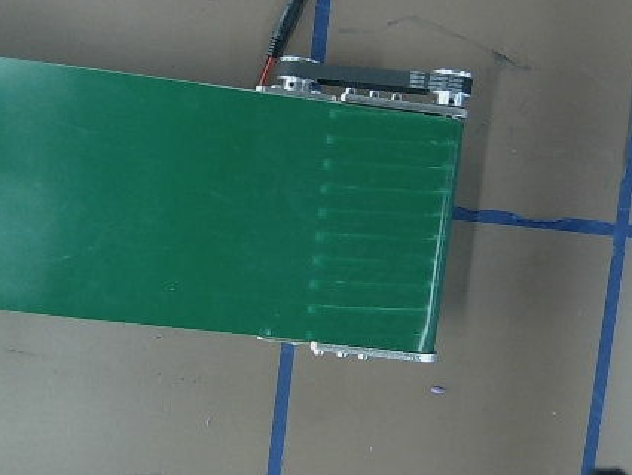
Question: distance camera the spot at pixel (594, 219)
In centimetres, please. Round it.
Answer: 51 cm.

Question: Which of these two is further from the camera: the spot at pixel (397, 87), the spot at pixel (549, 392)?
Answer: The spot at pixel (549, 392).

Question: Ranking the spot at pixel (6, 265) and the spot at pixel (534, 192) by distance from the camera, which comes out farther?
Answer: The spot at pixel (534, 192).

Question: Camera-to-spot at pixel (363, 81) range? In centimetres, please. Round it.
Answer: 43 cm.

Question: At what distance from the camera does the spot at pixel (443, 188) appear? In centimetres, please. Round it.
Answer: 43 cm.

